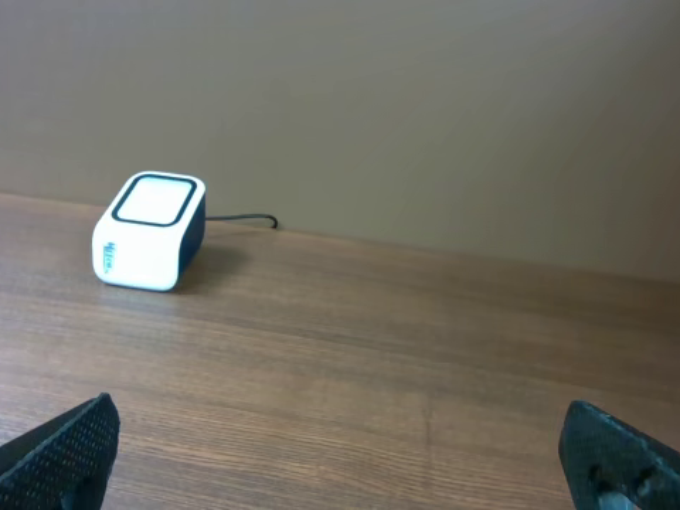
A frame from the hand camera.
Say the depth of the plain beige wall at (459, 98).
0.538 metres.

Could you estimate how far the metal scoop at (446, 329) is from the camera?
Not in this picture.

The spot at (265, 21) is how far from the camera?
0.520 metres.

